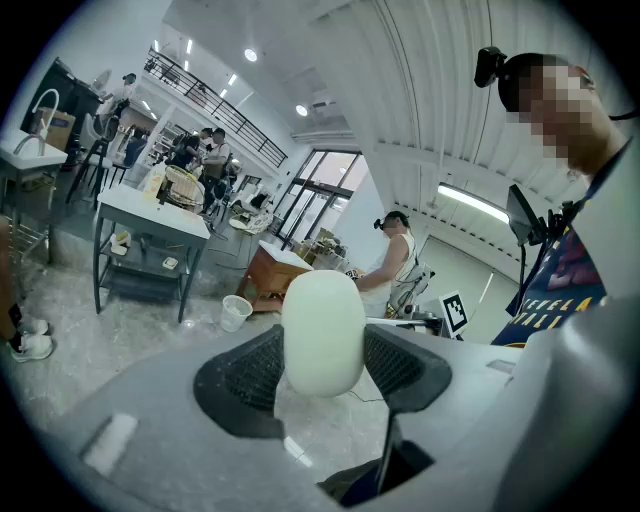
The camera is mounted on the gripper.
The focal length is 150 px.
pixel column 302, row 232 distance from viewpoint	5530 millimetres
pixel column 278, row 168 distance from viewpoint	6698 millimetres
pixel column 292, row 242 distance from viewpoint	5628 millimetres
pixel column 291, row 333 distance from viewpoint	84 millimetres
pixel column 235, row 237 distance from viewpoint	2780 millimetres
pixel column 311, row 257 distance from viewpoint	4236 millimetres
